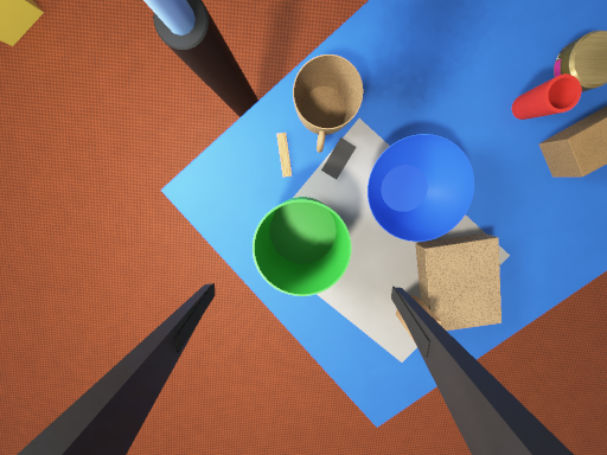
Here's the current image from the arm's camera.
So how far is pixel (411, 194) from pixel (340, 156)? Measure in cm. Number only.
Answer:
14.8
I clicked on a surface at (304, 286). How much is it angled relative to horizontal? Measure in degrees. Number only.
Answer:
89
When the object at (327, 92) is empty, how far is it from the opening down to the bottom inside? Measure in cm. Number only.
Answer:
9.3
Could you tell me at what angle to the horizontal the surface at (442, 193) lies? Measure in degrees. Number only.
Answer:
55
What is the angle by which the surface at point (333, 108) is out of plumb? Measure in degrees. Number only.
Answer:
90
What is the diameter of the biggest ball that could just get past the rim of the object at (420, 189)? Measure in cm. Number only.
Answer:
16.5
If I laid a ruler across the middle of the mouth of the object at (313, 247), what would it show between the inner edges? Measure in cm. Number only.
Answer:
13.2
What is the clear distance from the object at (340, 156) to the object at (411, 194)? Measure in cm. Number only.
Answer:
5.8
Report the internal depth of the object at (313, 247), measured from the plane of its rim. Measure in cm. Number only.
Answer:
13.6
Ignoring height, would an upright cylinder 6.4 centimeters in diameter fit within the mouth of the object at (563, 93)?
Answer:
no
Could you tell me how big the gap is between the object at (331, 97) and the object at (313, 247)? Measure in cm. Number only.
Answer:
7.5
